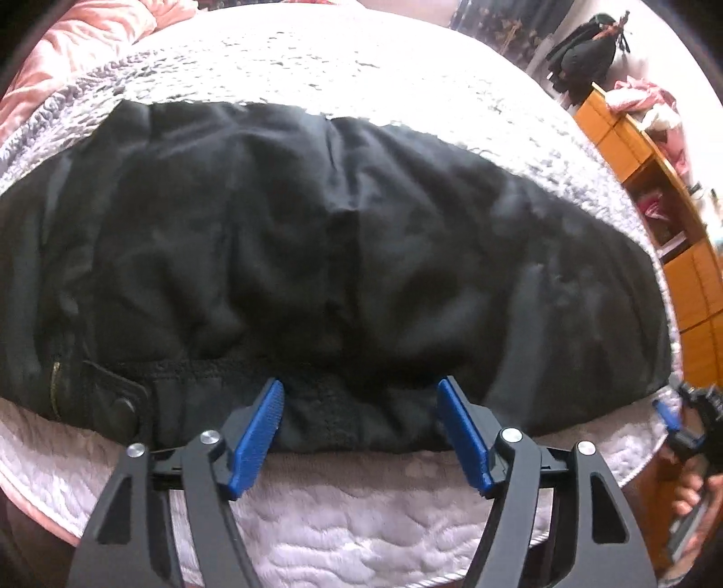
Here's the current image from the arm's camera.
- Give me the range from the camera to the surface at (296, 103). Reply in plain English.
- Relative to the camera, the surface at (296, 103) sits at a depth of 21.7 cm.
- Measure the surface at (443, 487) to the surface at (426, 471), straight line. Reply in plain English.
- As the crow flies, the surface at (443, 487) to the surface at (426, 471) is 1.7 cm.
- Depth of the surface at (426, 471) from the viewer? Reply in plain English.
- The surface at (426, 471) sits 14.2 cm from the camera.
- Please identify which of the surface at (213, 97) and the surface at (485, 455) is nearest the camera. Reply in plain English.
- In the comparison between the surface at (213, 97) and the surface at (485, 455), the closer to the camera is the surface at (485, 455).
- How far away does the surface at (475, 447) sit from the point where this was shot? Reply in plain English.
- The depth of the surface at (475, 447) is 7.4 cm.
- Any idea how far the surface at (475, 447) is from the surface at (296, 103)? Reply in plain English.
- In the real scene, the surface at (475, 447) and the surface at (296, 103) are separated by 30.3 cm, point to point.
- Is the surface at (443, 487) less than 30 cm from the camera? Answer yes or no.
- yes
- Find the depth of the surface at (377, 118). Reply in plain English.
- The z-distance from the camera to the surface at (377, 118) is 22.9 cm.
